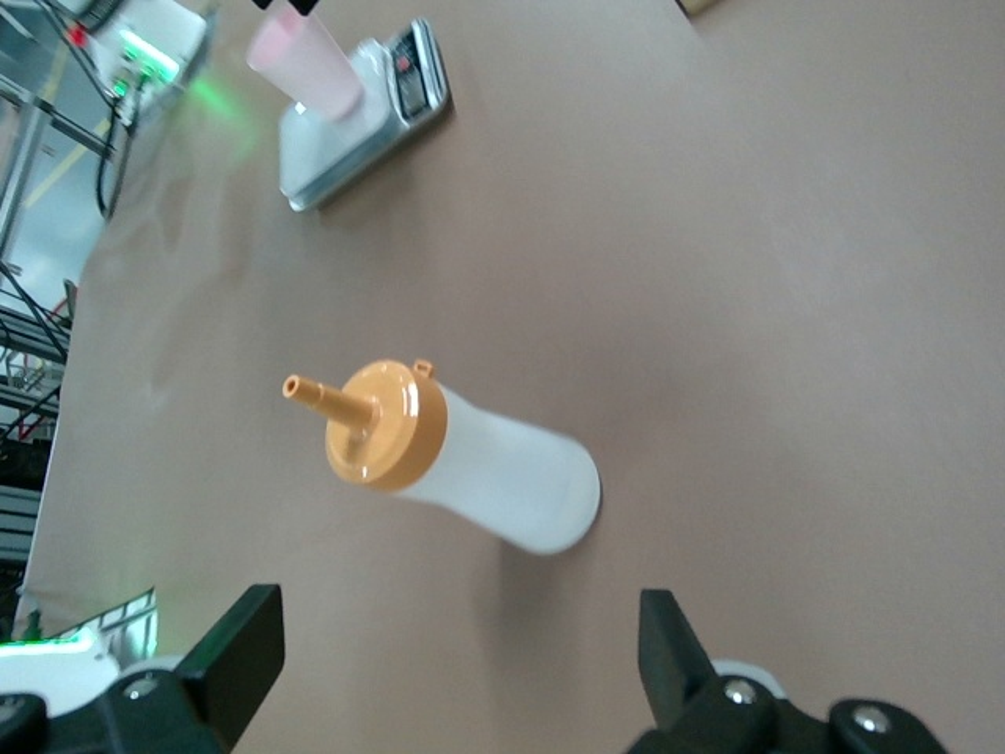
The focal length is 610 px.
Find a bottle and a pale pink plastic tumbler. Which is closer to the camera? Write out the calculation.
Bottle: at (405, 439), depth ≈ 23.5 cm
Pale pink plastic tumbler: at (294, 51), depth ≈ 52.7 cm
Compare the depths: 23.5 < 52.7
Closer to the camera: bottle
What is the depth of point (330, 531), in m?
0.460
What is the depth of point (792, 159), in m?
0.365
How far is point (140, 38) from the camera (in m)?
0.987
